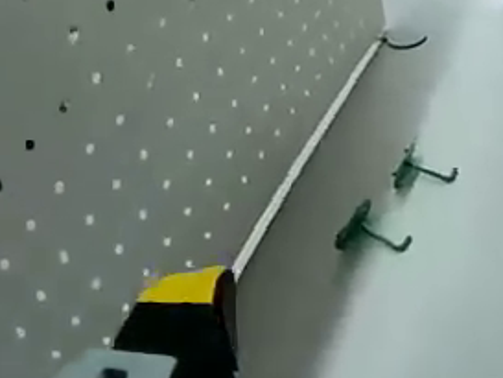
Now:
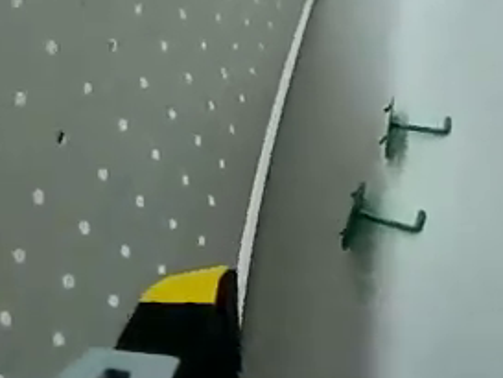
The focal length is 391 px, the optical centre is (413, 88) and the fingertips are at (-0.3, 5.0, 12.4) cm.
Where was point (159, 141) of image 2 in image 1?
[196, 144]
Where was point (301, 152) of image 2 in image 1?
[322, 176]
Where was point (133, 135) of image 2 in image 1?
[176, 133]
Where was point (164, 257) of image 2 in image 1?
[171, 246]
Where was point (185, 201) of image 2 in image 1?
[203, 198]
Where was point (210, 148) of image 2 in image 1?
[238, 164]
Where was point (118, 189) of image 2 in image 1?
[149, 170]
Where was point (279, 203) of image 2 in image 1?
[288, 218]
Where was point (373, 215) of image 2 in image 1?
[370, 229]
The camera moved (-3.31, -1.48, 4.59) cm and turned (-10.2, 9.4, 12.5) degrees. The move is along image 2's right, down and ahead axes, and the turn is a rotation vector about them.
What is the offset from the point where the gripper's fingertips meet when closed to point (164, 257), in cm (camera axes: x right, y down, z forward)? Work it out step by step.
In image 1: (171, 246)
Lens distortion: too large to triangulate
Estimated depth ≈ 15.2 cm
Right of the camera ≈ -12.4 cm
Down from the camera ≈ 8.4 cm
From the fingertips = (right, down, depth) - fingertips = (-12.4, 8.4, 15.2) - (-0.3, 5.0, 12.4) = (-12.1, 3.4, 2.8) cm
Is that point where the fingertips would close? no
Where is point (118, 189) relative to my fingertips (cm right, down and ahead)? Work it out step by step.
In image 1: (149, 170)
Lens distortion: too large to triangulate
Estimated depth ≈ 13.3 cm
Right of the camera ≈ -13.1 cm
Down from the camera ≈ 4.5 cm
From the fingertips = (right, down, depth) - fingertips = (-13.1, 4.5, 13.3) - (-0.3, 5.0, 12.4) = (-12.8, -0.5, 0.9) cm
Is that point where the fingertips would close? no
